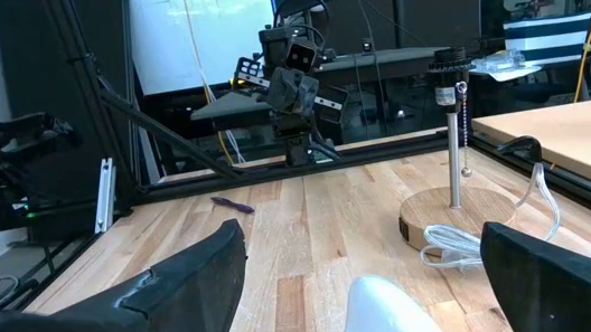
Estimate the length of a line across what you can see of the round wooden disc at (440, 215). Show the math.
True size: about 14.2 cm
Edge pixels: (400, 225), (509, 199)
Size in pixels = sqrt((509 - 400)^2 + (225 - 199)^2) = 112 px
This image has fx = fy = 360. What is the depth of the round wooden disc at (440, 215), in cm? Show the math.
Distance = focal length * true size / size in pixels = 360 * 14.2 / 112 = 45.6 cm
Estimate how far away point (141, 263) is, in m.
0.51
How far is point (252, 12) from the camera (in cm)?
259.9
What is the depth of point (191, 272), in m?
0.07
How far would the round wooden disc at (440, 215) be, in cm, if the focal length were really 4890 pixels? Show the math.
Distance = focal length * true size / size in pixels = 4890 * 14.2 / 112 = 620.0 cm
